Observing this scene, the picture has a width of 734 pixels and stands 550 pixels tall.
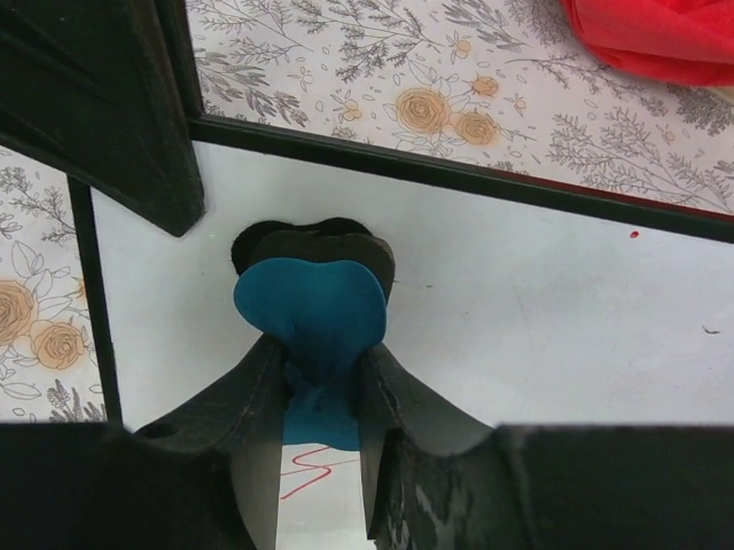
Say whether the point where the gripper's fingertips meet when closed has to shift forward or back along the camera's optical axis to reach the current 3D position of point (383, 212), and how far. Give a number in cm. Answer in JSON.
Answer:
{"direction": "back", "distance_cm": 2.4}

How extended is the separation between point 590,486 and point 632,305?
116 millimetres

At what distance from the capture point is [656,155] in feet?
1.268

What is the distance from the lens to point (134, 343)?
153mm

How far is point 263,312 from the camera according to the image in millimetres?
119

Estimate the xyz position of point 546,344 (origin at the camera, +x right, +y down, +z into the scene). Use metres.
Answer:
(0.050, 0.020, 0.144)

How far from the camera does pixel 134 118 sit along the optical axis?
10.4 cm

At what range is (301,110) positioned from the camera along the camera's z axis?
0.346 m

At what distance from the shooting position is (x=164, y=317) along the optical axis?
0.147 metres

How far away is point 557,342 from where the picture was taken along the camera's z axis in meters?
0.143

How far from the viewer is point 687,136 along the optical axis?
0.397 meters

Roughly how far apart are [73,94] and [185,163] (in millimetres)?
26

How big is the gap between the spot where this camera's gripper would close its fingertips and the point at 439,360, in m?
0.036

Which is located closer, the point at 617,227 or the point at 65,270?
the point at 617,227

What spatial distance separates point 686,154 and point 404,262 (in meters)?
0.356

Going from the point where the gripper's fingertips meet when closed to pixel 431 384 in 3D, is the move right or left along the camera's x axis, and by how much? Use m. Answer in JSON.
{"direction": "right", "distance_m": 0.033}

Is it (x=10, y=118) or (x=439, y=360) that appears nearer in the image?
(x=10, y=118)

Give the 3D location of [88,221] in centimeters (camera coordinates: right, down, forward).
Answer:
(-7.6, -1.5, 13.0)

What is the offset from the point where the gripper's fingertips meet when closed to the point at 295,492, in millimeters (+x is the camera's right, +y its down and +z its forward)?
(-15, 68, 46)

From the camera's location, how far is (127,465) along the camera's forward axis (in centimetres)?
3.6

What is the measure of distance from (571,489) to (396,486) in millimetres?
44

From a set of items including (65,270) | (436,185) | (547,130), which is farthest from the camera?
(547,130)

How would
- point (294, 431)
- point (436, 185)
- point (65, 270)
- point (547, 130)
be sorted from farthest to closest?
point (547, 130)
point (65, 270)
point (294, 431)
point (436, 185)

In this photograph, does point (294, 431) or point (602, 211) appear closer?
point (602, 211)

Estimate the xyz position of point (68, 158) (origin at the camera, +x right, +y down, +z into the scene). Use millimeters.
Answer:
(-69, -27, 109)

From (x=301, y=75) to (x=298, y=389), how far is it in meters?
0.284

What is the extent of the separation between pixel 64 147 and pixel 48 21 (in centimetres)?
2.8
